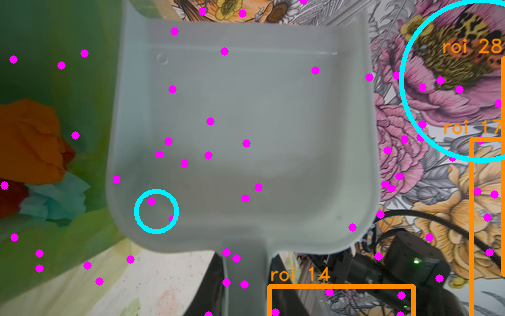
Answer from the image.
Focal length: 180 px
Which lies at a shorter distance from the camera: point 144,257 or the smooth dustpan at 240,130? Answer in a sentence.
Pretty sure it's the smooth dustpan at 240,130.
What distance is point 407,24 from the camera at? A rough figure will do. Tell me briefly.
488 mm, roughly.
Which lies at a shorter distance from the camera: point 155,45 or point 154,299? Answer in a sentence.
I'd say point 155,45.
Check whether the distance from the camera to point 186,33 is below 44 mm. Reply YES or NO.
NO.
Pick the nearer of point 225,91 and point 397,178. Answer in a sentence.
Point 225,91 is closest.
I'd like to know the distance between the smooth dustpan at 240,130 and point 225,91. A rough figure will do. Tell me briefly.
Just about 19 mm.
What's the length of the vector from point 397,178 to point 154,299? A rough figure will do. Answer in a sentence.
The distance is about 699 mm.
